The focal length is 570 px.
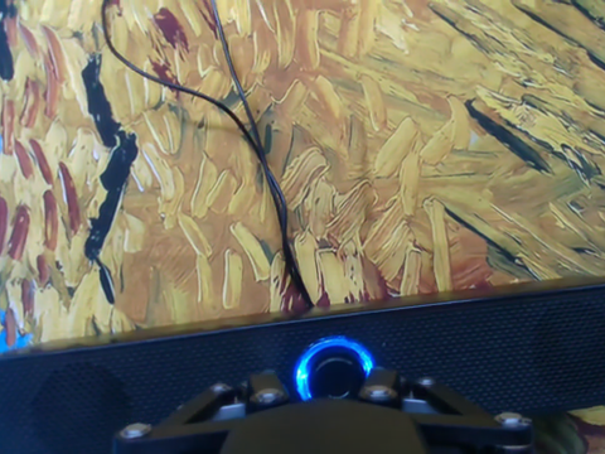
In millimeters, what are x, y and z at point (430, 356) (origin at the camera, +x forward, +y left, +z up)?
(259, -59, -59)

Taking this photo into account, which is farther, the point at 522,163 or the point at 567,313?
the point at 522,163

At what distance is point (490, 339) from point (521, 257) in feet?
0.264

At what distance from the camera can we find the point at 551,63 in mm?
332

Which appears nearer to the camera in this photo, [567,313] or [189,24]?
[567,313]

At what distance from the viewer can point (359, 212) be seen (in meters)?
0.320

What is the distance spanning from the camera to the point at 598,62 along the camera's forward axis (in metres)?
0.332

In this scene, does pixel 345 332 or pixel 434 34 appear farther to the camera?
pixel 434 34

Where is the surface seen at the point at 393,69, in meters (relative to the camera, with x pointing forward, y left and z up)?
(0.330, -0.054, 0.092)

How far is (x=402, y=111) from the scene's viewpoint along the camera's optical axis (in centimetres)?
32.8

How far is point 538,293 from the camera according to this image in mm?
261

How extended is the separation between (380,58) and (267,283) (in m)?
0.146

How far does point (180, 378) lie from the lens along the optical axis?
0.846ft

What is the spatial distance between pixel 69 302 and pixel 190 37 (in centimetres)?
16.2

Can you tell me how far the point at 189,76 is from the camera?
329mm

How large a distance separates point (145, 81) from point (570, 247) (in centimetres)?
26.0

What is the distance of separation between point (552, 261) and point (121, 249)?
0.796ft

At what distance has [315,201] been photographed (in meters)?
0.322

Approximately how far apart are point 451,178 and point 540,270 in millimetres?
73

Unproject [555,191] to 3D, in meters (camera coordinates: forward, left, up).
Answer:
(0.325, -0.147, 0.021)

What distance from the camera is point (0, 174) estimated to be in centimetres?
32.3
